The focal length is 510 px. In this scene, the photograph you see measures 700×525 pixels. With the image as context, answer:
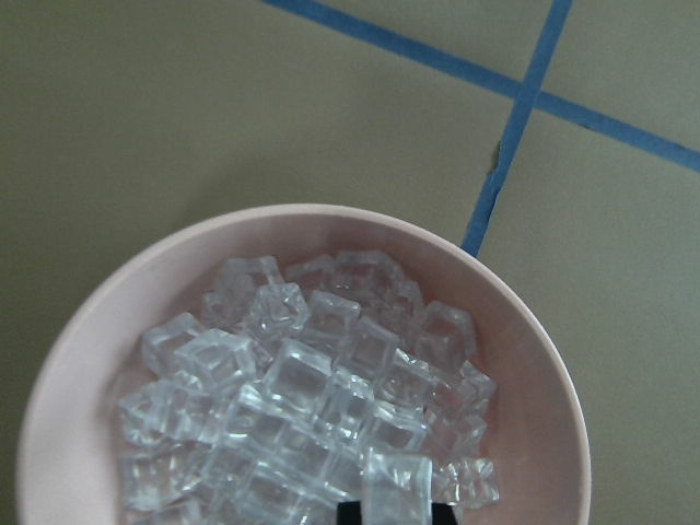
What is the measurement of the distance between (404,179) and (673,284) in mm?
161

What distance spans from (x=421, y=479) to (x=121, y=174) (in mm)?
215

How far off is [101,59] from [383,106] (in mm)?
150

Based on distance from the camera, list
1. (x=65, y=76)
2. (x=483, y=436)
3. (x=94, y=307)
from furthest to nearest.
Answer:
(x=65, y=76) → (x=483, y=436) → (x=94, y=307)

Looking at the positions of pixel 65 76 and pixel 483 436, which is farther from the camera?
pixel 65 76

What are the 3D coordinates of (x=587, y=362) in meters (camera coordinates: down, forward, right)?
(0.056, 0.280, 0.131)

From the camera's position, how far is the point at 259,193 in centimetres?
27.0

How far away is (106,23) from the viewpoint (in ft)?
0.86

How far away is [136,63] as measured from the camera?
26.5 centimetres

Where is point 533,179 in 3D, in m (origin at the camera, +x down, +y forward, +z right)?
(-0.044, 0.275, 0.099)

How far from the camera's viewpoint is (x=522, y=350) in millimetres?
197

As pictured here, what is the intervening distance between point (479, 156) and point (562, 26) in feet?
0.27

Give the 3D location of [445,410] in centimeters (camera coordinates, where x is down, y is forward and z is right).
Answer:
(6.9, 23.3, 4.4)

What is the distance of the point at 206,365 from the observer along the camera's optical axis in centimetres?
21.4

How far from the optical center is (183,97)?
0.27 m

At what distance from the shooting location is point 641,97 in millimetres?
276

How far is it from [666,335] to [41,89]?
1.193 ft

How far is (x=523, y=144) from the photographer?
274 millimetres

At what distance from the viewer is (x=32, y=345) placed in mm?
267

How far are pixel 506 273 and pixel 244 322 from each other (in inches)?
5.70

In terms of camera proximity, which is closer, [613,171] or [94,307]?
[94,307]

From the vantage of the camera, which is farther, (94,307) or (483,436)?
(483,436)

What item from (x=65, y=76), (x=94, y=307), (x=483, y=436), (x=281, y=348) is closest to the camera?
(x=94, y=307)
